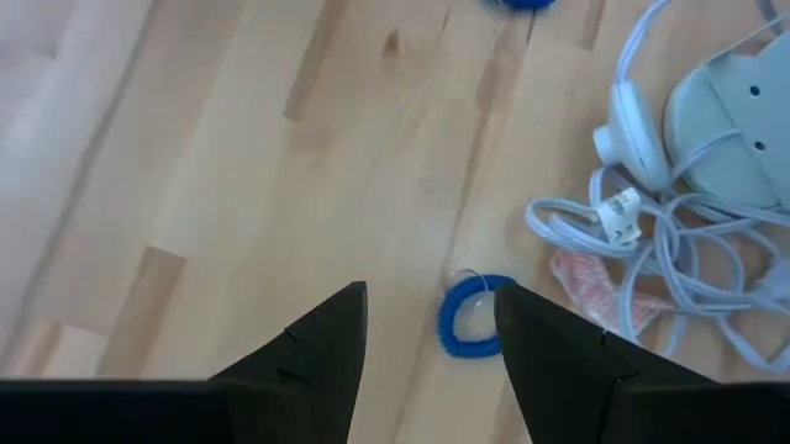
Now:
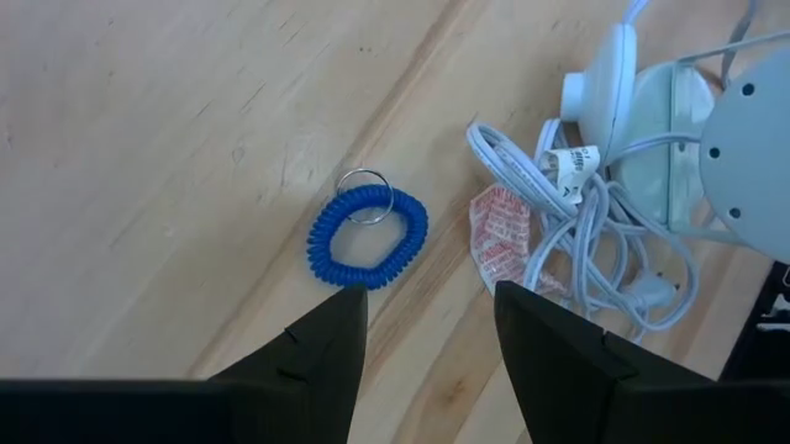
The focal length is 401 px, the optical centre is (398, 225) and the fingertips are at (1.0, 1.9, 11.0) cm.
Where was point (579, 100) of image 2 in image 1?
[611, 148]
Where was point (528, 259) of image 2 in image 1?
[618, 294]
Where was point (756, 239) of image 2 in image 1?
out of view
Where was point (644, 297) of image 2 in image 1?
[784, 286]
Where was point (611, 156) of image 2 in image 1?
[659, 183]
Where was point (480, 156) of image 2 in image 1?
[537, 231]
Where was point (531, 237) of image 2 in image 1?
[611, 276]
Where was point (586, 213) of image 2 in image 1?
[659, 237]
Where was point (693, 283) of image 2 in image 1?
out of view
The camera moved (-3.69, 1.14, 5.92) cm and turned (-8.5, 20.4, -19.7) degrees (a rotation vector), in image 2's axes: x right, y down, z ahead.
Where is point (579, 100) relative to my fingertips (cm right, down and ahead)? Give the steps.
Match in image 1: (611, 148)
Lens distortion: small
Without the rotation = (611, 148) rotated by (8.5, -20.4, 19.7) degrees = (478, 145)
Shift in x = 478 - 579 = -101 px
Pixels from centre = 478 - 398 = 80 px
Depth = (focal length * move right - pixels from centre * move ahead) / shift = (401 * (-3.69) - 80 * 5.92) / (-101) = (-1479.69 - 473.6) / (-101) = -1953.29 / (-101) = 19.3 cm
Right of the camera = (x - centre x) * depth / focal length = (579 - 398) * 19.3 / 401 = 8.7 cm
Down from the camera = (y - centre y) * depth / focal length = (100 - 225) * 19.3 / 401 = -6.0 cm
Offset = (right, down, depth) - fingertips = (8.7, -6.0, 19.3) - (1.0, 1.9, 11.0) = (7.7, -7.9, 8.3) cm
If I closed now, would that point be between the fingertips? no
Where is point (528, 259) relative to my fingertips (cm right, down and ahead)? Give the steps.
Match in image 1: (618, 294)
Lens distortion: small
Without the rotation = (618, 294) rotated by (8.5, -20.4, 19.7) degrees = (435, 269)
Shift in x = 435 - 528 = -93 px
Pixels from centre = 435 - 398 = 37 px
Depth = (focal length * move right - pixels from centre * move ahead) / shift = (401 * (-3.69) - 37 * 5.92) / (-93) = (-1479.69 - 219.04) / (-93) = -1698.73 / (-93) = 18.3 cm
Right of the camera = (x - centre x) * depth / focal length = (528 - 398) * 18.3 / 401 = 5.9 cm
Down from the camera = (y - centre y) * depth / focal length = (259 - 225) * 18.3 / 401 = 1.6 cm
Offset = (right, down, depth) - fingertips = (5.9, 1.6, 18.3) - (1.0, 1.9, 11.0) = (4.9, -0.3, 7.3) cm
If I closed now, would that point be between the fingertips? no
